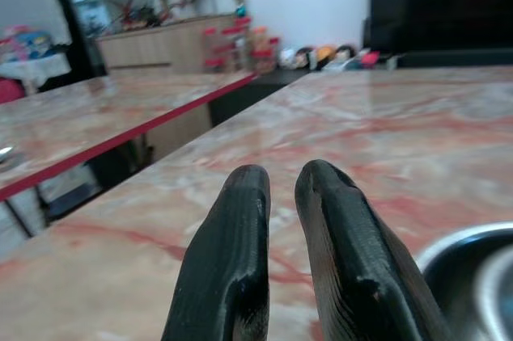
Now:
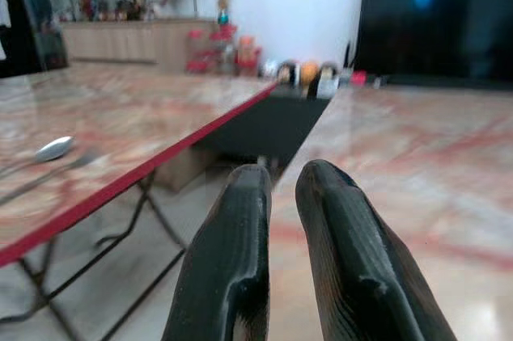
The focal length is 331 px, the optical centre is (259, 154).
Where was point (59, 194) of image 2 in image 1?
out of view
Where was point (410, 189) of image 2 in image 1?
hidden
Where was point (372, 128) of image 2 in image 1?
[298, 122]
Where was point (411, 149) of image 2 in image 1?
[307, 143]
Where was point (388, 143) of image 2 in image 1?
[293, 138]
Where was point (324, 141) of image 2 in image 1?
[235, 138]
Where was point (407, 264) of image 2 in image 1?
on the gripper
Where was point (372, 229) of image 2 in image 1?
on the gripper
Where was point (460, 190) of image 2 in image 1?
hidden
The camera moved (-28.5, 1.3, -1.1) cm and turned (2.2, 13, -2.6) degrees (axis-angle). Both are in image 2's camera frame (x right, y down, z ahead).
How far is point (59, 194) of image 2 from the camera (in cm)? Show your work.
In image 1: out of view, so can't triangulate
Depth ≈ 42.7 cm
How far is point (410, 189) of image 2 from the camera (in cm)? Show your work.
In image 1: hidden, so can't triangulate
Depth ≈ 40.2 cm
